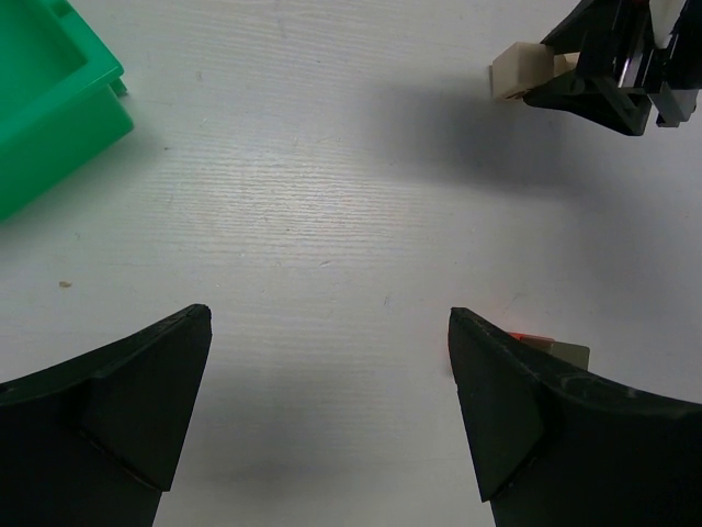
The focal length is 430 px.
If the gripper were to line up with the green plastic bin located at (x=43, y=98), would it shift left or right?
left
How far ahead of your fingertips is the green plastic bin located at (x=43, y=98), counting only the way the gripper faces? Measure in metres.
0.091 metres
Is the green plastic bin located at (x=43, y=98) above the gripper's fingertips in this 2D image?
yes
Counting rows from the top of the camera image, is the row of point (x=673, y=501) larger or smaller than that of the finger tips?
larger
